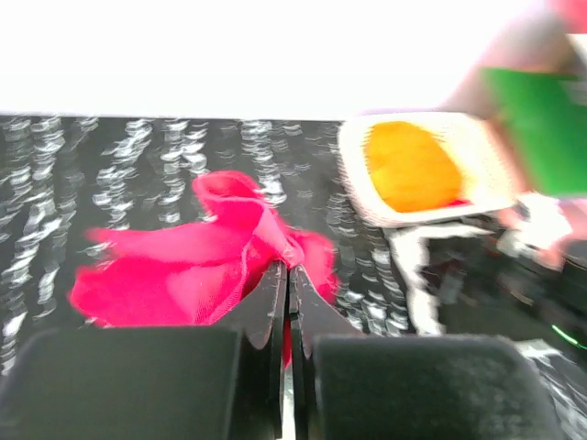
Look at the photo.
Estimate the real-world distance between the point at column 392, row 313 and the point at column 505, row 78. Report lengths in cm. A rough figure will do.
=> 50
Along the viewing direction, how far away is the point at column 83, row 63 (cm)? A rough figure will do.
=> 60
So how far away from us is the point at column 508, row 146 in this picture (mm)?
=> 700
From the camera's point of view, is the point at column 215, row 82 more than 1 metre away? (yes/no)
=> No
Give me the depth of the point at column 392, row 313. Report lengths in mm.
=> 632
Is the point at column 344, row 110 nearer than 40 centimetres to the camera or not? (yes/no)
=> No
